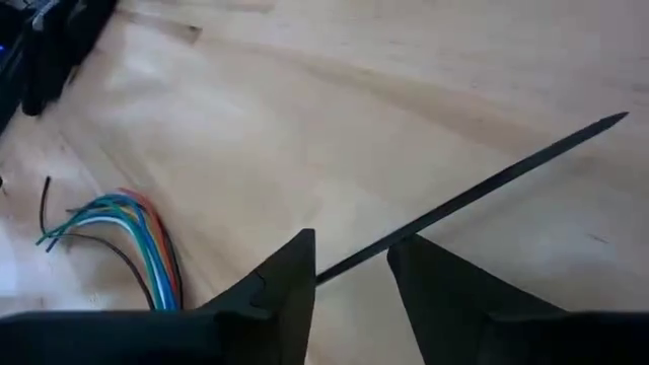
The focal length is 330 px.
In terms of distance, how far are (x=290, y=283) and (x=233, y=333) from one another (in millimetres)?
32

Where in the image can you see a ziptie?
(438,214)

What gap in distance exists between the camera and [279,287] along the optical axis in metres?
0.066

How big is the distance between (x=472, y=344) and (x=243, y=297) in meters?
0.044

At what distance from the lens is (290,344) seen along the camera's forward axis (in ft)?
0.222

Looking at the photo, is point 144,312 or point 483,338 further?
point 483,338

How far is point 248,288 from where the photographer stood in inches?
2.60

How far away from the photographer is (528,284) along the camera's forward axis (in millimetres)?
101

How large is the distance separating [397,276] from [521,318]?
5.6 cm

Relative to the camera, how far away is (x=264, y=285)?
0.220 feet

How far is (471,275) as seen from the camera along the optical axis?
7.1 cm

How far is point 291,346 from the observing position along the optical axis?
69 millimetres

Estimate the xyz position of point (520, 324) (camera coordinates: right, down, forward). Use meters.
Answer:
(0.029, 0.021, 0.048)

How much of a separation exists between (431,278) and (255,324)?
4.7cm

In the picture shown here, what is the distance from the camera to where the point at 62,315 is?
0.035 meters

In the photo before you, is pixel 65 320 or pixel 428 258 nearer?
pixel 65 320

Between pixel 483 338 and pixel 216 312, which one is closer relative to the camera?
pixel 216 312

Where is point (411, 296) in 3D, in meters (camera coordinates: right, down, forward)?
(0.023, 0.031, 0.091)
